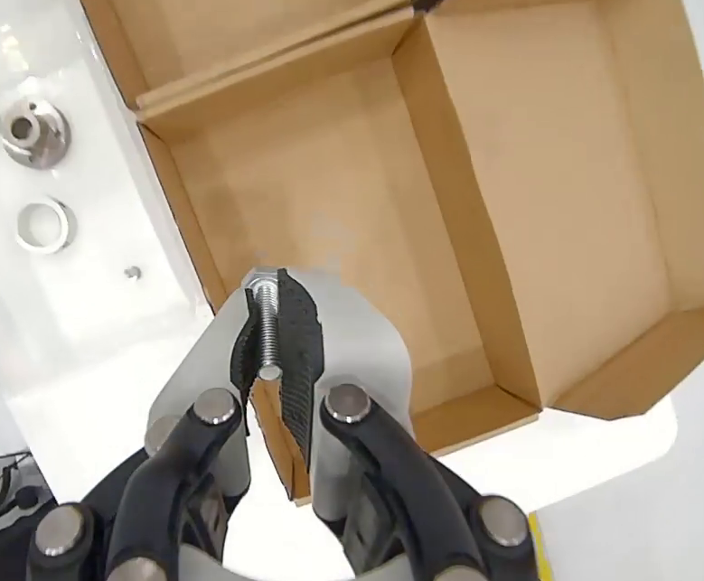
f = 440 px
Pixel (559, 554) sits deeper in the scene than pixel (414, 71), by 972 millimetres.
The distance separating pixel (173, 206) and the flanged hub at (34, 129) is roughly 144 millimetres.
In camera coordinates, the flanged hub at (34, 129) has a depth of 315 millimetres.
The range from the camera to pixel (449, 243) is 392 millimetres.
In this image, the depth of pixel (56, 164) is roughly 342 millimetres.
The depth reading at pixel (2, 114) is 331 millimetres.
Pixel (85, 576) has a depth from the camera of 59 millimetres.
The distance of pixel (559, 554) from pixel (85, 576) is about 1602 millimetres.
